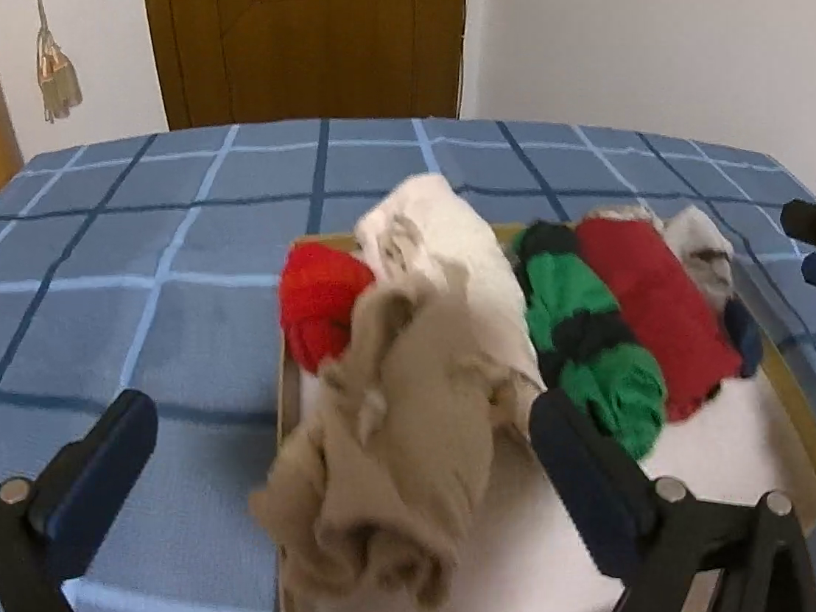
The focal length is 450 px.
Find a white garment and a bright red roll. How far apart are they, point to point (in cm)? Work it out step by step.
White garment: at (451, 241), depth: about 22.7 cm
Bright red roll: at (318, 307), depth: about 21.6 cm
Gap across the image: about 7.5 cm
Depth gap = 22.7 - 21.6 = 1.1 cm
Distance = sqrt(gap across the image^2 + depth gap^2) = sqrt(7.5^2 + 1.1^2) = 7.6 cm
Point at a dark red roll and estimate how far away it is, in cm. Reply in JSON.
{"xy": [657, 307], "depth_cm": 20.5}
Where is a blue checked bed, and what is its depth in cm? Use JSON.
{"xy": [60, 322], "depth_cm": 27.1}
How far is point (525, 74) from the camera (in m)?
1.135
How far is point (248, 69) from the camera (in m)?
1.104
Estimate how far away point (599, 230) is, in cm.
26.0
